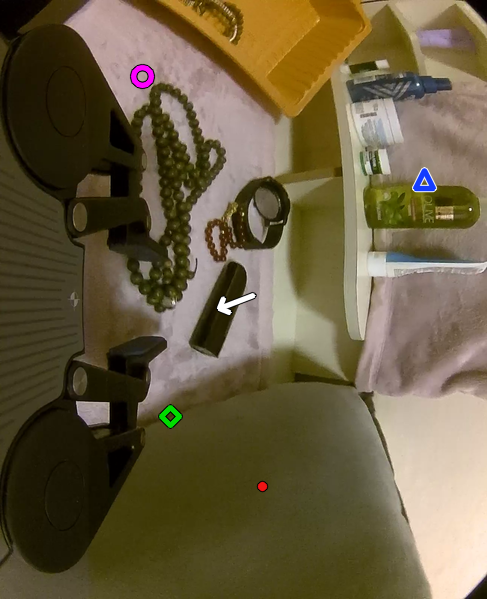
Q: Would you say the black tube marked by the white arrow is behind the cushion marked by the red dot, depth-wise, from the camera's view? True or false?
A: true
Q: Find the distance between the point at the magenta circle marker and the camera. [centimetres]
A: ~15.5 cm
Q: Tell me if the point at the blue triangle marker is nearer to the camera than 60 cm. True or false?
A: true
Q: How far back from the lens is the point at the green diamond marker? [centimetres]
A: ~19.0 cm
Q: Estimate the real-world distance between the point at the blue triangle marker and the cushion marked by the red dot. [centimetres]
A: ~36.0 cm
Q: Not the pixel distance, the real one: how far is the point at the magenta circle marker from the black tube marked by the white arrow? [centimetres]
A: ~19.5 cm
